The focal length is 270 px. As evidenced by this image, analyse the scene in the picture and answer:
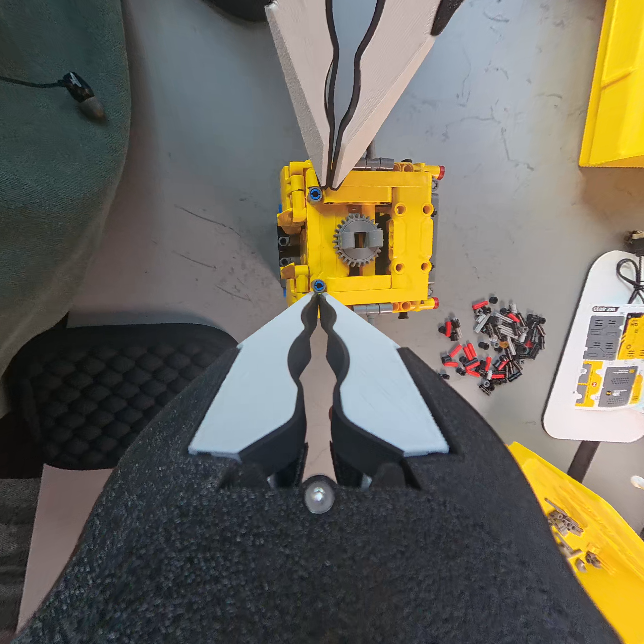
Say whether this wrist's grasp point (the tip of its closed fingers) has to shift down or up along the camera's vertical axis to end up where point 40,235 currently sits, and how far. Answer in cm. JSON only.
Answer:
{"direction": "up", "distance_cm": 3.3}

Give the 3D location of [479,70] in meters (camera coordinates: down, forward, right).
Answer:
(-0.226, 0.243, 0.141)

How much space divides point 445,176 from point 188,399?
28.6cm

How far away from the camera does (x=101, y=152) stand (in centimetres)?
17.7

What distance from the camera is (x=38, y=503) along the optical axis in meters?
0.252

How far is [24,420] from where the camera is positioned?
8.66 inches

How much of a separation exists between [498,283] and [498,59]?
7.99 inches

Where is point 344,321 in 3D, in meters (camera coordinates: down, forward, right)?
(0.000, 0.110, 0.009)

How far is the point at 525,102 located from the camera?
0.254m

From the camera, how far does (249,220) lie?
0.778ft

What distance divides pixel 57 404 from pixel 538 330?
1.529 ft

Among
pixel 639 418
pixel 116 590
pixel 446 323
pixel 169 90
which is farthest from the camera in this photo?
pixel 639 418

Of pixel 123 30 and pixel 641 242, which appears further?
pixel 641 242

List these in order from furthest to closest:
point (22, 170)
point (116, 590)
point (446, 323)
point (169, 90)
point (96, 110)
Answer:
point (446, 323) > point (169, 90) > point (96, 110) > point (22, 170) > point (116, 590)

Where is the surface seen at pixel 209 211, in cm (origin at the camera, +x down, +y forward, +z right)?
(-9.4, 23.1, -9.6)

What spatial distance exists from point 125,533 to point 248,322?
21.0 cm

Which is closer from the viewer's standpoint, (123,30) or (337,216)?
(337,216)

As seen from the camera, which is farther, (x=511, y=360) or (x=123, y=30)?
(x=511, y=360)

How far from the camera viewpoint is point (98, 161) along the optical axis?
0.176 m

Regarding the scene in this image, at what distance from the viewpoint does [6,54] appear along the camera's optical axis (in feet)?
0.438

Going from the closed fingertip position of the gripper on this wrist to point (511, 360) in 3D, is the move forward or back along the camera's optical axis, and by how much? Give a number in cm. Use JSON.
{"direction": "forward", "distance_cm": 14.9}

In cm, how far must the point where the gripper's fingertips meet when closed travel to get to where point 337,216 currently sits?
4.7

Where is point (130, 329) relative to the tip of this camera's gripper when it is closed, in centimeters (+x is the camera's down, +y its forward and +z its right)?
(2.1, 7.4, -16.1)

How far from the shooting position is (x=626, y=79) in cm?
21.8

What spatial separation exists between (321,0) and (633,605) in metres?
0.645

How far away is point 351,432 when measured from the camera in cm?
7.0

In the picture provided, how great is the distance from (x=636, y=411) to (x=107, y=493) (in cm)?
53.4
